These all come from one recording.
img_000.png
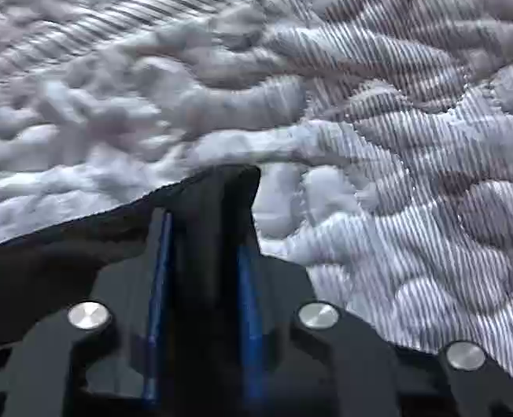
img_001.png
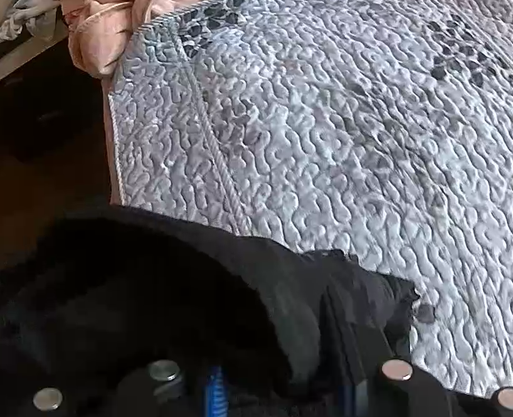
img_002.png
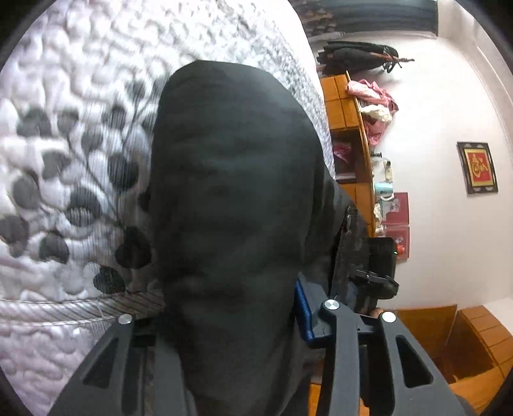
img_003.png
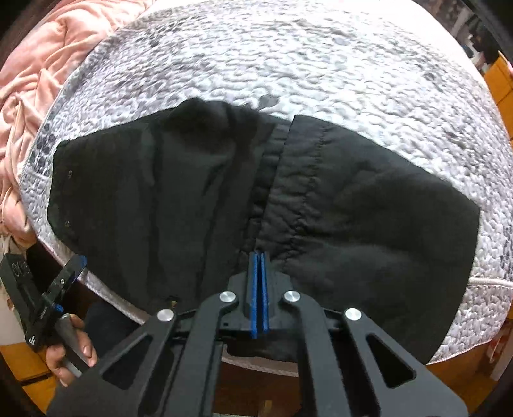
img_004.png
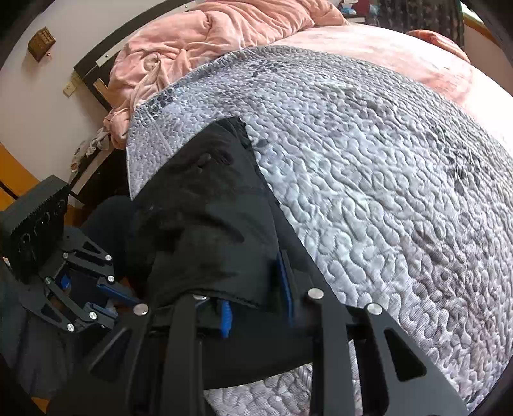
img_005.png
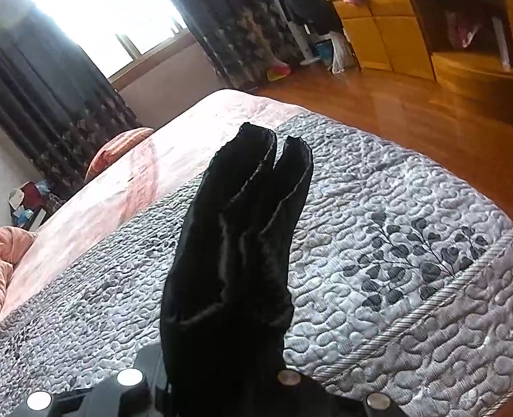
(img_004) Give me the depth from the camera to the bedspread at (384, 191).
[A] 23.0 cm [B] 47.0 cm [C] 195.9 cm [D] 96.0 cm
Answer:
A
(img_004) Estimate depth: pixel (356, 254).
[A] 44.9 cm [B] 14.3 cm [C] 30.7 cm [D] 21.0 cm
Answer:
D
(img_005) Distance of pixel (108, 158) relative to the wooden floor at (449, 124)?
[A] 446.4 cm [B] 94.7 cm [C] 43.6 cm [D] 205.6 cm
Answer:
D
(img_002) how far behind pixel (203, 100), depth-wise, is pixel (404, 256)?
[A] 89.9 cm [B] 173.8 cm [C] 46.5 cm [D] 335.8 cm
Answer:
B
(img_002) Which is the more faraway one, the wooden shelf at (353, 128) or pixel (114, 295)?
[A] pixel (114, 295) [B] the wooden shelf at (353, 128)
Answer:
B
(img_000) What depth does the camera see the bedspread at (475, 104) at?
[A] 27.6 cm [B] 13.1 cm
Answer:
B
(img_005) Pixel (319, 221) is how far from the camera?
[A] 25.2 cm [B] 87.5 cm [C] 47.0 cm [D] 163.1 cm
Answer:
C
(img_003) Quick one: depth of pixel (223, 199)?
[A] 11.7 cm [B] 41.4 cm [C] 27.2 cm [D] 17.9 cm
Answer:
D
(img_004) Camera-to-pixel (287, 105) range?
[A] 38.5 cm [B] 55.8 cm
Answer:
A
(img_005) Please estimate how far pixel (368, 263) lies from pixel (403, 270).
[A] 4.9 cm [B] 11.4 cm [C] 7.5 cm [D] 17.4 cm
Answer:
A
